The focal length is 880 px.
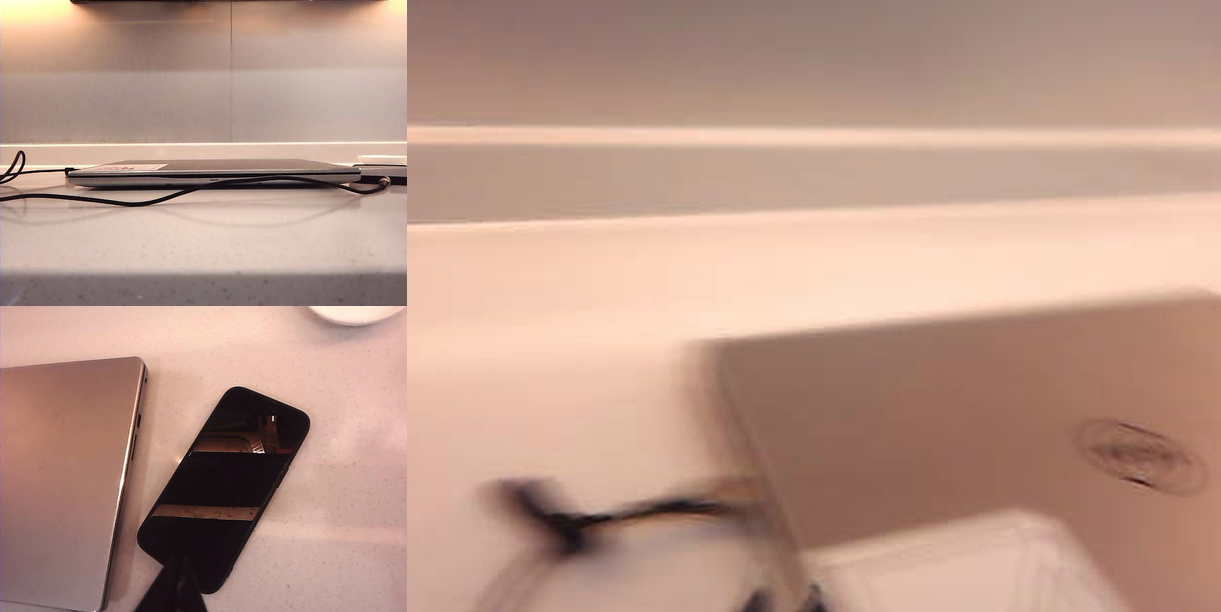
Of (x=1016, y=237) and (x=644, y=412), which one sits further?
(x=1016, y=237)

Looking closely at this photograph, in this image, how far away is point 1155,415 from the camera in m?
0.391

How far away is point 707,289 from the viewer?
1.568 ft

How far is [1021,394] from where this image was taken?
39.4cm

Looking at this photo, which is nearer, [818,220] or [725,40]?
[725,40]

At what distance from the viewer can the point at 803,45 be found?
537 millimetres

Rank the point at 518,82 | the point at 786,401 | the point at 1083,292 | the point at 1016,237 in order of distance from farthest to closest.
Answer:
the point at 1016,237, the point at 1083,292, the point at 518,82, the point at 786,401

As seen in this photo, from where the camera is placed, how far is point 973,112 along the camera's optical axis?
0.608m

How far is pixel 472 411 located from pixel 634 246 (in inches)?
6.39

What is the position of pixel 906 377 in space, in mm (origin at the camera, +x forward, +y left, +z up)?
(392, -41, -32)

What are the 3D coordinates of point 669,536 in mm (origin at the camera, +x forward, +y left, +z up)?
(326, 52, -83)

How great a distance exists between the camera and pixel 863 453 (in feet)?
1.131

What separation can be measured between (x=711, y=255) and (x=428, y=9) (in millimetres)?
190

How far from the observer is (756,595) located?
308 mm

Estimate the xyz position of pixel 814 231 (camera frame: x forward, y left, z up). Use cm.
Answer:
(55.8, -0.1, 4.7)

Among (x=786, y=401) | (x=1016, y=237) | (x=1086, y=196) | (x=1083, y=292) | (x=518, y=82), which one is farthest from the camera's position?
(x=1086, y=196)

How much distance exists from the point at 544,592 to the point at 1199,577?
224 millimetres

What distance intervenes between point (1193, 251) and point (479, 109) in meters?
0.471

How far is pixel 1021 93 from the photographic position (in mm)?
615

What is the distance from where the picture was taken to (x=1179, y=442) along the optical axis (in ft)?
1.232

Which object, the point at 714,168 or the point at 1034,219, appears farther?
the point at 1034,219

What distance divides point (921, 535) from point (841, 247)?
0.856 ft

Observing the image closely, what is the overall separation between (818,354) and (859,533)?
0.358 ft
